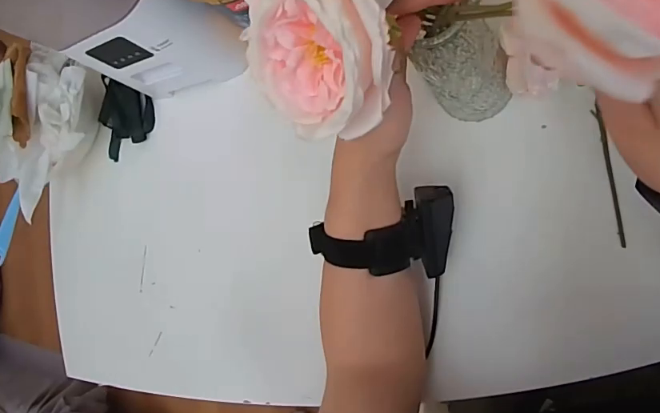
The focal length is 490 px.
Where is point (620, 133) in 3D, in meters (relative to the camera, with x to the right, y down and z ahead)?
(0.115, -0.025, 0.169)

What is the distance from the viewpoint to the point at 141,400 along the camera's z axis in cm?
140.6

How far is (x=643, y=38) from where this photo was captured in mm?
84

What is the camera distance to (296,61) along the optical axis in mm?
233

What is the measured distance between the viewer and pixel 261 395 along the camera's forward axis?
1.684ft

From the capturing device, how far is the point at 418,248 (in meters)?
0.371

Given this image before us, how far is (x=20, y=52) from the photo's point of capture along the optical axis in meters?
0.526

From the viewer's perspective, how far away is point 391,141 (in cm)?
31.5

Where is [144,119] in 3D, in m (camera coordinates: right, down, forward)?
(-0.237, -0.098, 0.584)

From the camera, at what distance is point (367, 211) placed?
33.5 cm

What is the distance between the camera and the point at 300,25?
0.726 ft
